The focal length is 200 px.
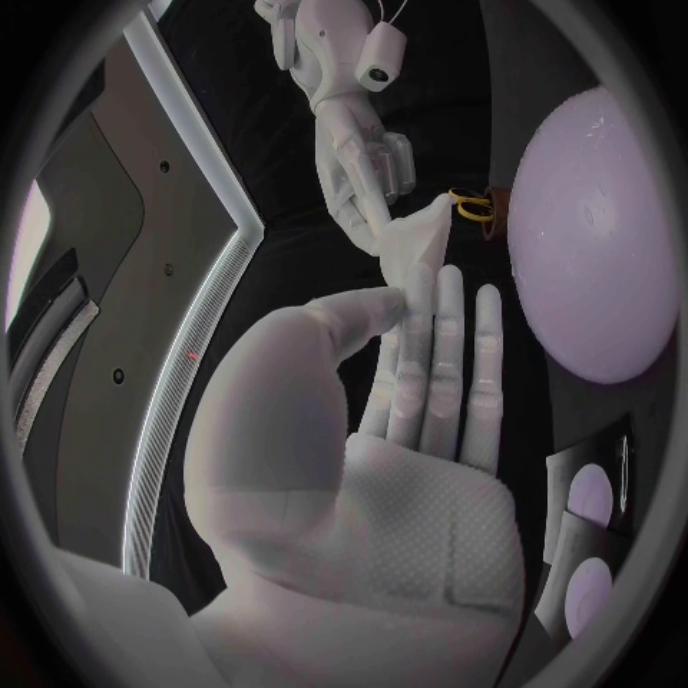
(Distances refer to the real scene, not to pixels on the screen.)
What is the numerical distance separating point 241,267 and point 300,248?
0.50 m

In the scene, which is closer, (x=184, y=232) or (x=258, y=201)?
(x=184, y=232)

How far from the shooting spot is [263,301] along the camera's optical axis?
1.03m

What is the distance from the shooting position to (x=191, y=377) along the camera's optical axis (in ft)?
3.33

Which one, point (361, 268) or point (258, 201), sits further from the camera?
point (258, 201)

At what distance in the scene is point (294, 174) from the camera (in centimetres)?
104.0

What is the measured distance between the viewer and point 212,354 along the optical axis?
1.03m

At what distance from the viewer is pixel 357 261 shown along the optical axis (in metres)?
0.89

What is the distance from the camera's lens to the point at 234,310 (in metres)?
1.11

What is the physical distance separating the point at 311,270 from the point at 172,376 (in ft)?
3.38

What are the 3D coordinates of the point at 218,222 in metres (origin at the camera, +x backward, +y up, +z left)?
(-1.075, 0.685, 0.892)

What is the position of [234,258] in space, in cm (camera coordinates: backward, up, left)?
(-118.8, 49.3, 79.4)

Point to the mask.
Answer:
(419, 234)

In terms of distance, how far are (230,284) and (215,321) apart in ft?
0.76

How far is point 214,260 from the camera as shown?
1.10 meters

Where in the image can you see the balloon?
(595, 237)

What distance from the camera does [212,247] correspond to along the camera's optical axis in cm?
107.6

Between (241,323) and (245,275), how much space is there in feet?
1.18

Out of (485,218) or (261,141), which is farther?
(261,141)
